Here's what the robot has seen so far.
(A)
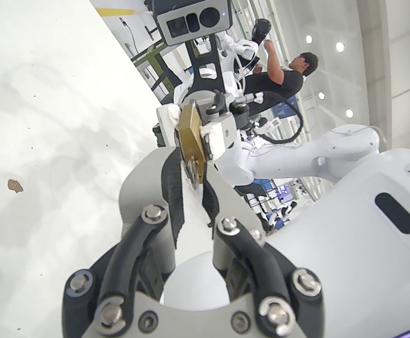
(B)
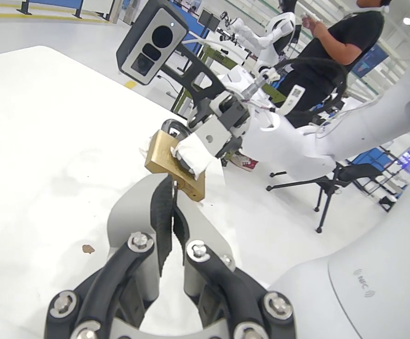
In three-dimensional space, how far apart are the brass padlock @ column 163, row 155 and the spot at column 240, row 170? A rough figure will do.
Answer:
237 cm
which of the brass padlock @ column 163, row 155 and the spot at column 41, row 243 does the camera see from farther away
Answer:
The spot at column 41, row 243
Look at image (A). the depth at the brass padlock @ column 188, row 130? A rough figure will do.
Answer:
13 cm
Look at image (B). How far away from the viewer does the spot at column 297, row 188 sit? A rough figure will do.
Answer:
307 cm
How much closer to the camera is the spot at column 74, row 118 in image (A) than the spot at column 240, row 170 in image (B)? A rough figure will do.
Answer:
216 cm
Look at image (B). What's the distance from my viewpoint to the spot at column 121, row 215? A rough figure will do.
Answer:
9 cm
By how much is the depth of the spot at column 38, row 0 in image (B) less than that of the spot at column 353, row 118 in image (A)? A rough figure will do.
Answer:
213 cm
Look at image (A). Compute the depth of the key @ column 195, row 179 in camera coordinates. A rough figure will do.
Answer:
14 cm
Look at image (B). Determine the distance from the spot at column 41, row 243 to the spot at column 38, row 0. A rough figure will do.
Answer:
400 cm
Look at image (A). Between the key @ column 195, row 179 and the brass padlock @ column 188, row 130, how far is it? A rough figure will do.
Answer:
3 cm
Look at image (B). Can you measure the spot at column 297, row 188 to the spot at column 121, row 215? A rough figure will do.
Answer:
324 cm
